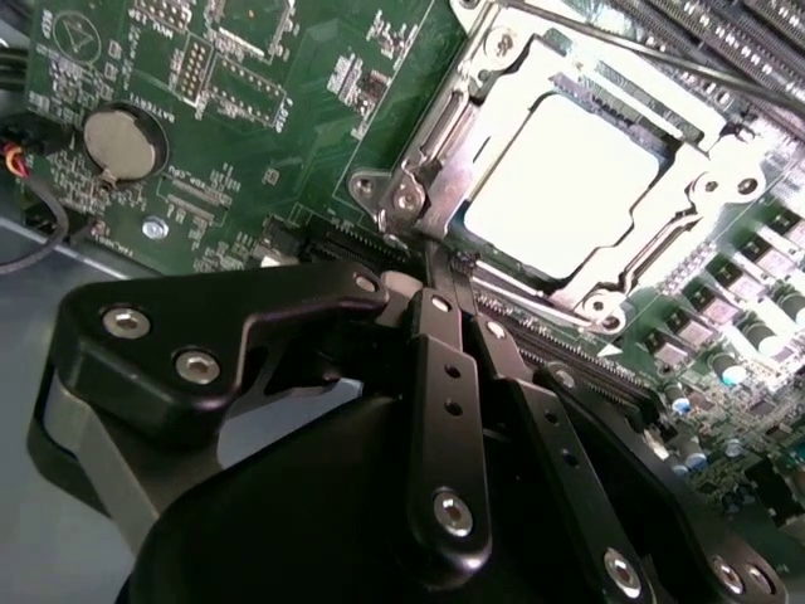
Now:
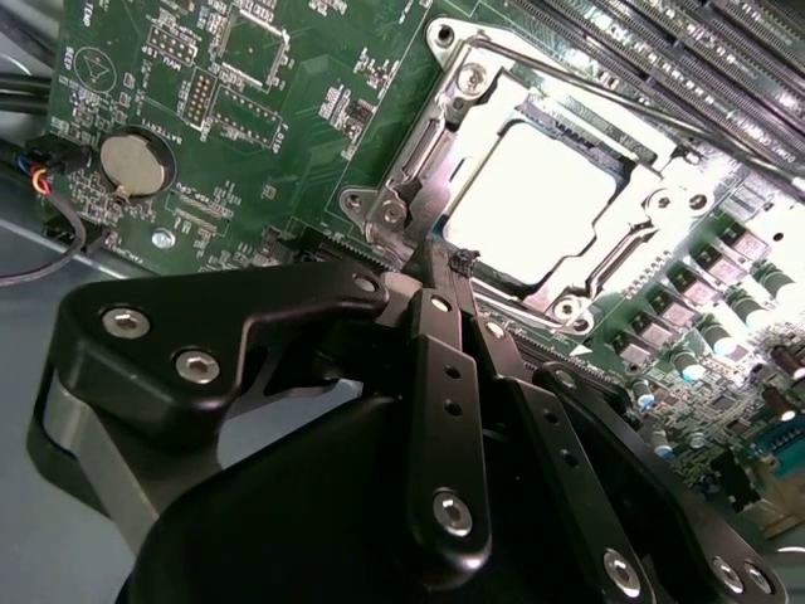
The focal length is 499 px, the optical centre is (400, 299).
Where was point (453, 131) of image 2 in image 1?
[478, 105]
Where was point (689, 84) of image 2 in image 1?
[745, 51]
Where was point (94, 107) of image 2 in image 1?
[77, 80]
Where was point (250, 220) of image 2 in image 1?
[251, 208]
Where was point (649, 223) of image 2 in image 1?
[693, 210]
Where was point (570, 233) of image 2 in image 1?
[604, 222]
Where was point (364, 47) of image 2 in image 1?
[378, 9]
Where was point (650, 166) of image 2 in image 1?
[697, 146]
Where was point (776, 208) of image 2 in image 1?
out of view
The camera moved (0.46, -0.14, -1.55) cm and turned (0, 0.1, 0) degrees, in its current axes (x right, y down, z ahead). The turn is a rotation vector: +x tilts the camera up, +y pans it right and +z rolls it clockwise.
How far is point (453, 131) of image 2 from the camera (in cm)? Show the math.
In image 1: (478, 105)
Lens distortion: small
Corrected for the turn = (478, 105) rotated by (0, -0.1, 0) degrees = (477, 105)
Disparity in y = 105 - 131 = -26 px
Pixels from centre = 105 - 299 = -194 px
Depth = (focal length * move down - pixels from centre * move ahead) / disparity = (499 * (-0.14) - (-194) * (-1.55)) / (-26) = (-69.86 - 300.7) / (-26) = -370.56 / (-26) = 14.3 cm
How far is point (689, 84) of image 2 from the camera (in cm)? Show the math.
In image 1: (745, 51)
Lens distortion: small
Corrected for the turn = (745, 51) rotated by (0, -0.1, 0) degrees = (744, 51)
Disparity in x = 744 - 689 = 55 px
Pixels from centre = 744 - 400 = 344 px
Depth = (focal length * move right - pixels from centre * move ahead) / disparity = (499 * 0.46 - 344 * (-1.55)) / 55 = (229.54 - (-533.2)) / 55 = 762.74 / 55 = 13.9 cm
